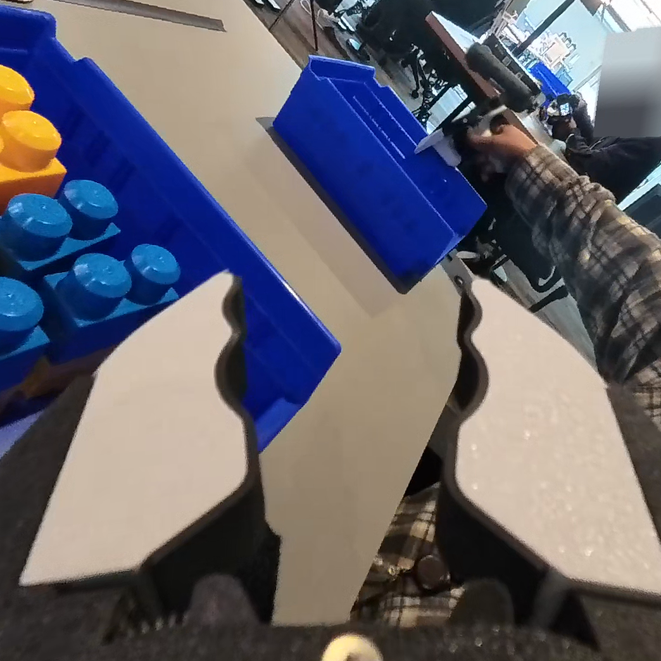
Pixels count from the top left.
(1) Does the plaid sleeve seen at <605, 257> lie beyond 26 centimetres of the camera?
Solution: yes
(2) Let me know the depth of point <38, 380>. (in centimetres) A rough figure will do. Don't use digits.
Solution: twenty-seven centimetres
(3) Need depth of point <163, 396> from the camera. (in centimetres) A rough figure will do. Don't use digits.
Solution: nine centimetres
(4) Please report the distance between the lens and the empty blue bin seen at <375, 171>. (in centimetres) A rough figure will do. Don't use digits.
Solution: sixty-two centimetres
